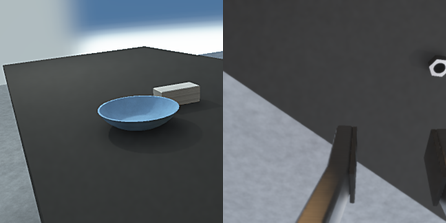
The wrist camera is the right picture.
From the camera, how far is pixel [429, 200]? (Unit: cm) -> Roughly 28.9 cm.
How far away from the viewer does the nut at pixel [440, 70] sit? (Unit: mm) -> Roughly 184 mm.
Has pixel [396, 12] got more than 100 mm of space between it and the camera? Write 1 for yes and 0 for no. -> 1
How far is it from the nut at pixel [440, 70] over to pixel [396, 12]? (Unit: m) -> Roughly 0.052 m.
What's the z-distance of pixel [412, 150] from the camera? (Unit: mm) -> Roughly 242 mm.
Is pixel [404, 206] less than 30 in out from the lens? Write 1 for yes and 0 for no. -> 0
